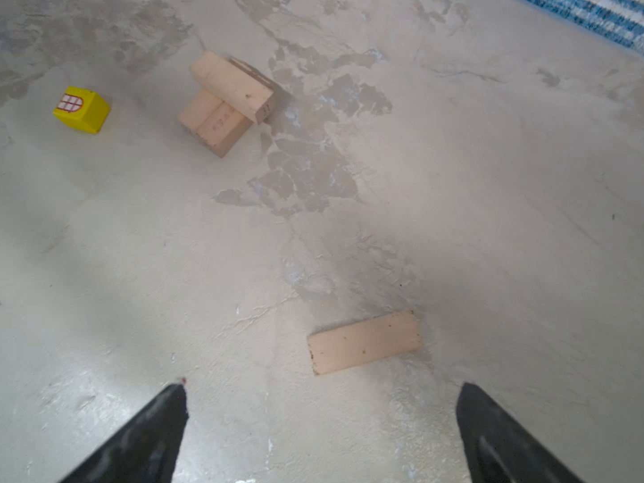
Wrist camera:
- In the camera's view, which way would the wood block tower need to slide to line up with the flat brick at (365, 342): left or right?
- right
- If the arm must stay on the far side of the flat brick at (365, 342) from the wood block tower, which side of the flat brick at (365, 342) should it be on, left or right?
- right
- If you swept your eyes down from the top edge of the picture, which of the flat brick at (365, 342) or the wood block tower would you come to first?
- the wood block tower
